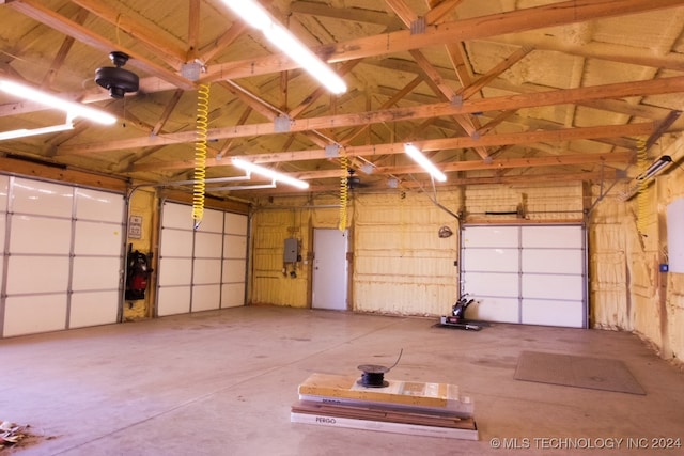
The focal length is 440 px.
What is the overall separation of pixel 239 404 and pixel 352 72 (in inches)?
252

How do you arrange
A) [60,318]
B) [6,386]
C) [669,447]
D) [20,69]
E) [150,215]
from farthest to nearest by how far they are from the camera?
[150,215] → [60,318] → [20,69] → [6,386] → [669,447]

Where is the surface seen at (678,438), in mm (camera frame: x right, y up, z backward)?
(2912, -1824, -3787)

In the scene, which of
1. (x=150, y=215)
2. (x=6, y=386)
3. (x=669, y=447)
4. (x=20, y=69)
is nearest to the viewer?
(x=669, y=447)

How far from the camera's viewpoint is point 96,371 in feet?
18.7

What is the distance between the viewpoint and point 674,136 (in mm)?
6418

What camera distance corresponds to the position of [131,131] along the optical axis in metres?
9.05

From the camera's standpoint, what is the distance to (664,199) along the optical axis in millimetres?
7180

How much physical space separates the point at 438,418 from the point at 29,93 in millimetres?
5435

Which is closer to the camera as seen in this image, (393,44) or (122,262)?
(393,44)

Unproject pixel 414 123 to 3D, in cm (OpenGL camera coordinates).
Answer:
(183, 266, -1109)

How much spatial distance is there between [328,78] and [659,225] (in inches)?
257

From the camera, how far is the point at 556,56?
16.7 ft

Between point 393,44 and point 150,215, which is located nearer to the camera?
point 393,44

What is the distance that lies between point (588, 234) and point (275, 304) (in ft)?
30.2

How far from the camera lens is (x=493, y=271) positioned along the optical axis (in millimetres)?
11484

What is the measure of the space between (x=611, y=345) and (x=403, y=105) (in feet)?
21.0

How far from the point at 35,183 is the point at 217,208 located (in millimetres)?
5102

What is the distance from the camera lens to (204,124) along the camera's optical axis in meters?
5.45

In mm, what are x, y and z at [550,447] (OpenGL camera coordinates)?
(1711, -1803, -3580)

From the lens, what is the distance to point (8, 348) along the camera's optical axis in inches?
275

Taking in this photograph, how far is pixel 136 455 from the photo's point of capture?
3311 mm

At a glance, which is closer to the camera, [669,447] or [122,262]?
[669,447]
